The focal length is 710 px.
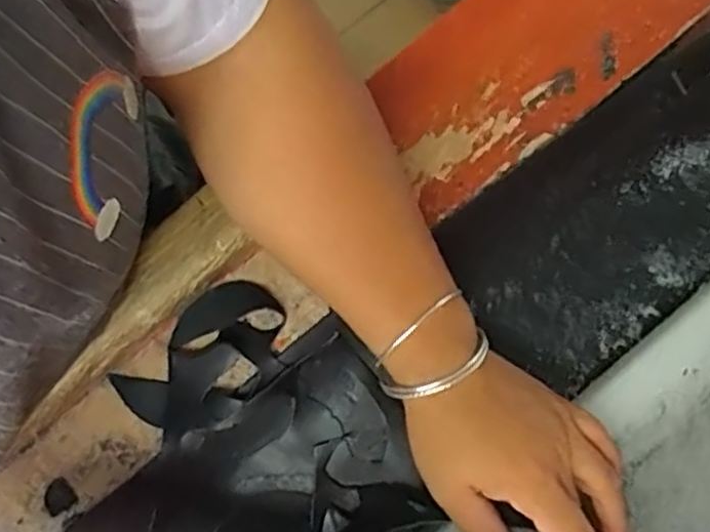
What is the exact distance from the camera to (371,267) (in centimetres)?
36.0

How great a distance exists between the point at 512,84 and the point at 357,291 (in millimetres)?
190

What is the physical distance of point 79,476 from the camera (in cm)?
42.5

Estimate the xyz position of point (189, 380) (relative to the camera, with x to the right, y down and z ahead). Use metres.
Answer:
(-0.099, 0.069, 0.423)

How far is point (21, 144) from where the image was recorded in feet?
0.72

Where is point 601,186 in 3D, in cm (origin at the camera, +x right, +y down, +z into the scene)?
(16.3, -5.3, 46.6)

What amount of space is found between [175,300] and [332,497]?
0.15m

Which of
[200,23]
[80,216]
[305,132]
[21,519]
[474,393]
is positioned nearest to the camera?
[80,216]

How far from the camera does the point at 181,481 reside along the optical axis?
43.2 cm

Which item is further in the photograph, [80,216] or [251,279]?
[251,279]

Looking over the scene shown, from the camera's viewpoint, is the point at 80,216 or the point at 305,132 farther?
the point at 305,132

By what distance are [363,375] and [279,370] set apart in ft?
0.17

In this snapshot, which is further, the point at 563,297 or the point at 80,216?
the point at 563,297

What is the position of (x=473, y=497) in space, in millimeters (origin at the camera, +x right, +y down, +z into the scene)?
(63, 123, 374)

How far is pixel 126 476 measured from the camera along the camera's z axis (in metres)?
0.43

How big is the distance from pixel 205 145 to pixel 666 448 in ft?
1.01

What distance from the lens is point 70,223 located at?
0.25 m

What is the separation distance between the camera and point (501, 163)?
454 mm

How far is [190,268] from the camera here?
400mm

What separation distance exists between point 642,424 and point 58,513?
0.35 metres

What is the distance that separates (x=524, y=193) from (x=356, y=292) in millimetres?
155

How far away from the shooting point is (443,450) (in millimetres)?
376

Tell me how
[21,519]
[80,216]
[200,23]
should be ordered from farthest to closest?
[21,519] > [200,23] > [80,216]
